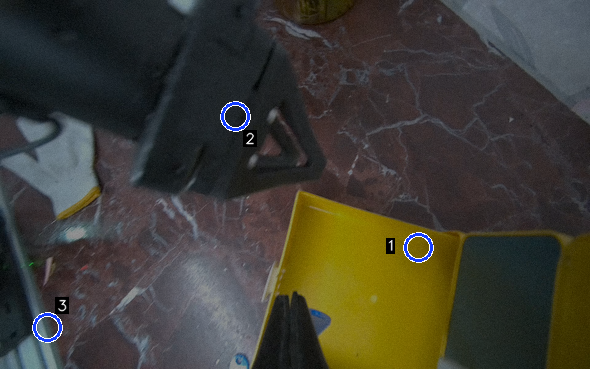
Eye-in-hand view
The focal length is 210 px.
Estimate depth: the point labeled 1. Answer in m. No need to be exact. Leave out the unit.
0.24
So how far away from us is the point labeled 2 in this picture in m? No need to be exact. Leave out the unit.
0.08
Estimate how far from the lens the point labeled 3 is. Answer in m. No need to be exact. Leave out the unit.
0.28
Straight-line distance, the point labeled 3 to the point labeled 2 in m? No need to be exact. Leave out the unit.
0.42
